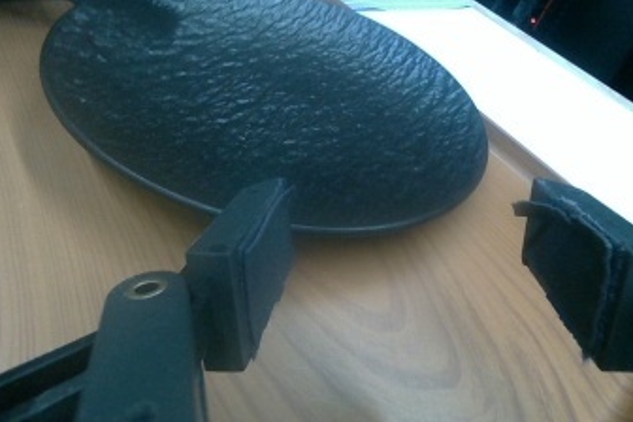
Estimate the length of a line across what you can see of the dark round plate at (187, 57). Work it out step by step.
Real span ≈ 21.0 cm
Edge pixels: (42, 53), (485, 157)
Span in pixels = √((485 − 42)² + (157 − 53)²) = 455 px
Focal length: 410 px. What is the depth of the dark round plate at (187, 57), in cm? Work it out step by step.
Distance from the camera = focal length × real span / span in pixels = 410 × 21.0 / 455 = 18.9 cm
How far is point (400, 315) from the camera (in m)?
0.154
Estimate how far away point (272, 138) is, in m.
0.181
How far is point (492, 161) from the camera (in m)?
0.248
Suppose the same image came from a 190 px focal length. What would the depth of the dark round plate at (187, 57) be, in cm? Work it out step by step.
Distance from the camera = focal length × real span / span in pixels = 190 × 21.0 / 455 = 8.8 cm
